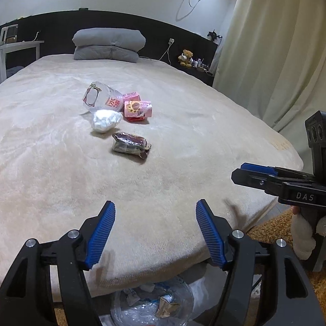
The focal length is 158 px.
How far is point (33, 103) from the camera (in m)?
0.305
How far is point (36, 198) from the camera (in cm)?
15.3
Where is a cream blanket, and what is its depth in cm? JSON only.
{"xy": [28, 152], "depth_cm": 18.0}
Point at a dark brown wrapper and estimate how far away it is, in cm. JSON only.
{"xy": [132, 145], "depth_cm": 23.5}
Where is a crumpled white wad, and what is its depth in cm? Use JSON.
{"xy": [106, 120], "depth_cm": 25.8}
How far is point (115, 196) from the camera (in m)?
0.202
